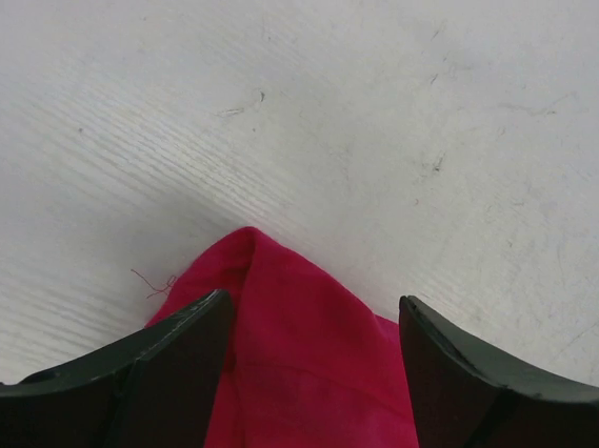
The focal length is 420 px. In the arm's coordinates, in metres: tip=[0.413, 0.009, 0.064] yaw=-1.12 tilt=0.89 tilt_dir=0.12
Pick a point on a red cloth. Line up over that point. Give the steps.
Red cloth: pixel (312, 424)
Going straight down, the gripper lands at: (285, 289)
Offset right in the picture ≈ 0.015 m
Offset up in the picture ≈ -0.066 m
Picture right, in the arm's axes = (cos(yaw), sin(yaw)) = (cos(-1.12), sin(-1.12)) = (0.436, -0.900)
Picture up, in the arm's axes = (-sin(yaw), cos(yaw)) = (0.900, 0.436)
Move = offset right × picture right + offset up × picture up = 0.015 × (0.436, -0.900) + (-0.066) × (0.900, 0.436) = (-0.053, -0.042) m
Goal = tip + move = (0.413, 0.009) + (-0.053, -0.042) = (0.360, -0.033) m
Length of the move = √((-0.053)² + (-0.042)²) = 0.068 m
Already lined up (within 0.02 m)? 0.068 ≥ 0.02, so no
